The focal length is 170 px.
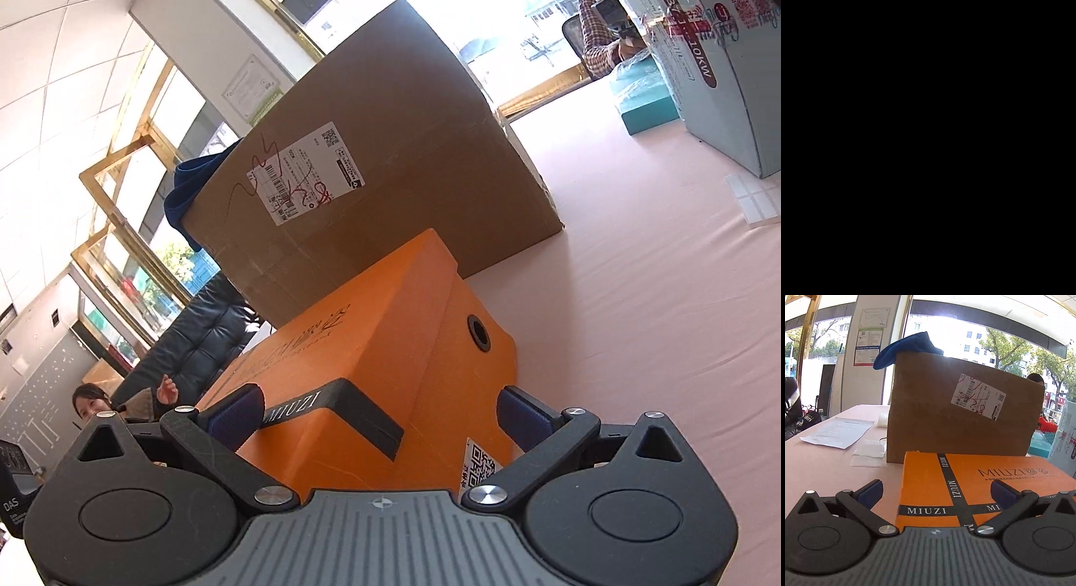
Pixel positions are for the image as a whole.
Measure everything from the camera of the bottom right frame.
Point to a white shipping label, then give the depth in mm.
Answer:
[979,396], 395 mm

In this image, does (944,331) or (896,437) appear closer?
(896,437)

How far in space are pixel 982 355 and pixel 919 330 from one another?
1513mm

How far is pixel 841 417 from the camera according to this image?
76.0 centimetres

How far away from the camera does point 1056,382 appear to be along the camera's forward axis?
3268mm

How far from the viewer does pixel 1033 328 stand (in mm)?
2788

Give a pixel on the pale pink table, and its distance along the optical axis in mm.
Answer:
(812, 474), 335 mm

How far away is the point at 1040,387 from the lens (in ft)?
1.304

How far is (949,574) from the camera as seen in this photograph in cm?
3.8

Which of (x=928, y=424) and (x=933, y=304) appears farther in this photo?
(x=933, y=304)

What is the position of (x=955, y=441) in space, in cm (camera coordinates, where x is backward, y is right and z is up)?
(-43.5, 6.5, -0.1)

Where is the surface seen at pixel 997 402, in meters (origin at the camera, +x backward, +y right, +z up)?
(-0.403, 0.173, 0.099)

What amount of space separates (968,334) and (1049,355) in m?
2.204

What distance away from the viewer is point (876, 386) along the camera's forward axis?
160.7cm

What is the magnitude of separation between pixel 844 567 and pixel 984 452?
17.99 inches

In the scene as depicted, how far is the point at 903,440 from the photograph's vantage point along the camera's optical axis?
1.394ft

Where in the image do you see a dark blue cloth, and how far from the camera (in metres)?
(909, 348), 0.338 metres

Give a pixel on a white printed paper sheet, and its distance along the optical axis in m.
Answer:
[837,432], 0.583 m

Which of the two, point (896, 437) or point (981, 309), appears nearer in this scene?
point (896, 437)

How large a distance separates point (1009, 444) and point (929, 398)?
0.265 metres

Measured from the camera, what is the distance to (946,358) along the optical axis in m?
0.358
